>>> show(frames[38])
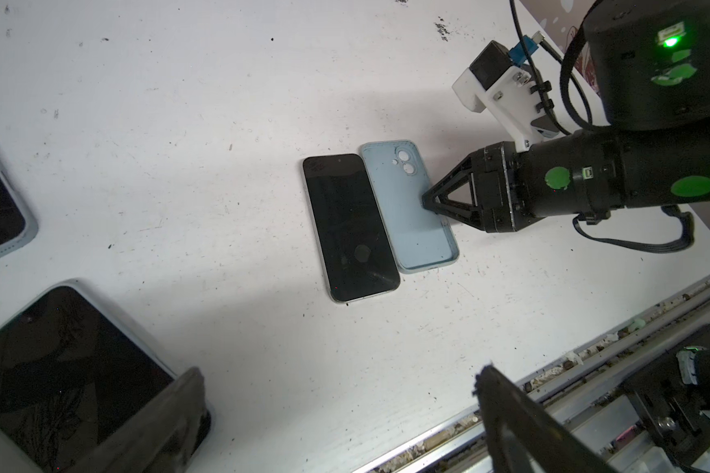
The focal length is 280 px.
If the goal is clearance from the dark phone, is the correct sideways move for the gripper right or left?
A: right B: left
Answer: A
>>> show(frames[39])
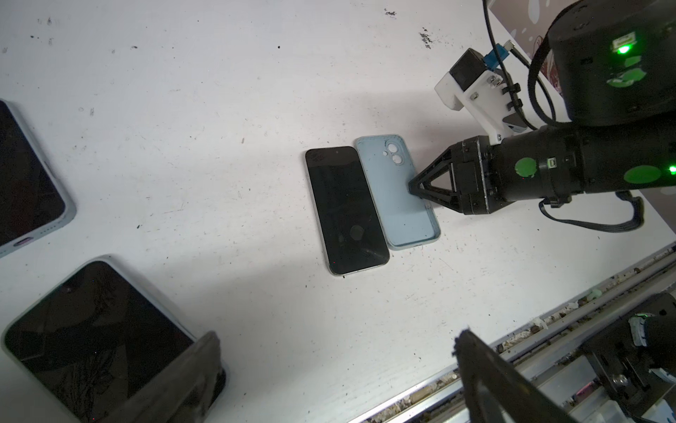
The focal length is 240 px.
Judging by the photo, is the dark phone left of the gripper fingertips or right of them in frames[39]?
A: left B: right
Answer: A
